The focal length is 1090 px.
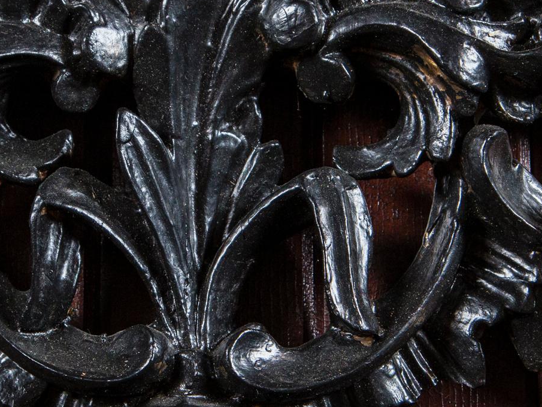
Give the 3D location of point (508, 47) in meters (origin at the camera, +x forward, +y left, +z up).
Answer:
(0.46, -0.10, 0.06)

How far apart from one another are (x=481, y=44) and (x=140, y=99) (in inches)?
5.5

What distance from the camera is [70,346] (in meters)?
0.43

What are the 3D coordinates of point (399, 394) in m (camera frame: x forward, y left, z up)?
(0.46, -0.05, -0.08)

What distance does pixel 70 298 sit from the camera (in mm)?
437

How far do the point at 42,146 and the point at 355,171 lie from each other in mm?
130

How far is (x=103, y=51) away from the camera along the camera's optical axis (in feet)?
1.46

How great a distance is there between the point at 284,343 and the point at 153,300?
0.23 feet

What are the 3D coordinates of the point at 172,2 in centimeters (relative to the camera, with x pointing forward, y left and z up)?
(45, 4, 8)

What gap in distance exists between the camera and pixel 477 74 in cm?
45

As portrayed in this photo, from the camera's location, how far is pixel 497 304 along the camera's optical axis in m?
0.46

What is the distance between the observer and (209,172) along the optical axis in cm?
45

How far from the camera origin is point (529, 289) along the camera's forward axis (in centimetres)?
45

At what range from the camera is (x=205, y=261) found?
443 millimetres

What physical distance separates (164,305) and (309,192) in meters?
0.07

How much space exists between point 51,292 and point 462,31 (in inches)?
7.7

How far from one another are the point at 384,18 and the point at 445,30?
2cm

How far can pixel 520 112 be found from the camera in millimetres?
472
